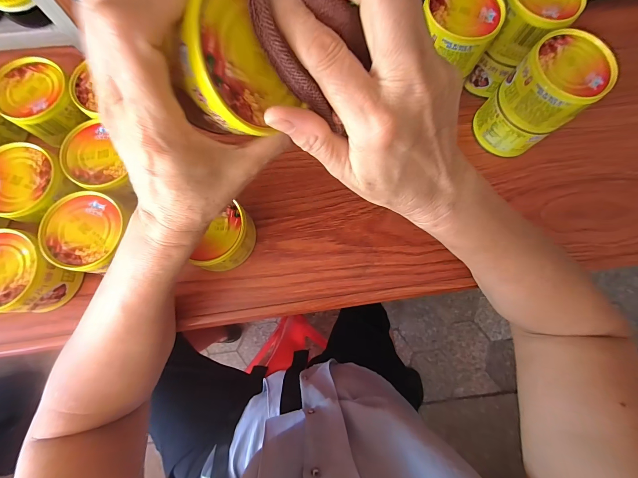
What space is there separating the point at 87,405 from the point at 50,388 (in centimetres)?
3.2

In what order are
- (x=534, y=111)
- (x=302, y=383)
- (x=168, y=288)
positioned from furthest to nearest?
(x=302, y=383)
(x=534, y=111)
(x=168, y=288)

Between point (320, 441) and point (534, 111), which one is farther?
point (320, 441)

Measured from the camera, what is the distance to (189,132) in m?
0.137

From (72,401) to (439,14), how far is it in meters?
0.447

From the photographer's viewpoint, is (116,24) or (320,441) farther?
(320,441)

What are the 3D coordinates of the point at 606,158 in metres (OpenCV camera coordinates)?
(0.347, -0.097, 0.338)

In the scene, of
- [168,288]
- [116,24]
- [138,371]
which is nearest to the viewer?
[116,24]

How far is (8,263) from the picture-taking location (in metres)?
0.238

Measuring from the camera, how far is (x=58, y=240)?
244 mm

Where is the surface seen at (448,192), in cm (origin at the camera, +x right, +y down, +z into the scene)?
(8.4, -3.0, 18.2)

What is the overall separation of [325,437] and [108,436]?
0.200 meters

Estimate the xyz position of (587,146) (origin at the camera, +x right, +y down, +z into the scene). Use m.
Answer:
(0.328, -0.113, 0.342)

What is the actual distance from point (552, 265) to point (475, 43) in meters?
0.207

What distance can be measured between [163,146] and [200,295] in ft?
0.611

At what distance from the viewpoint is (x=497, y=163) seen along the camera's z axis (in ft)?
1.086

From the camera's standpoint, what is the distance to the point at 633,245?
316 millimetres

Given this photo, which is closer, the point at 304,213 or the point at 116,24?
the point at 116,24

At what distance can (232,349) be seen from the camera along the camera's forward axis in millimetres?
1045

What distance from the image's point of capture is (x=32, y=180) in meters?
0.255

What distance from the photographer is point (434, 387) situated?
1037mm

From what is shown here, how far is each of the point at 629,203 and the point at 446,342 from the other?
0.878 metres

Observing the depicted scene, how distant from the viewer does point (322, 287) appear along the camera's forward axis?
0.290 m
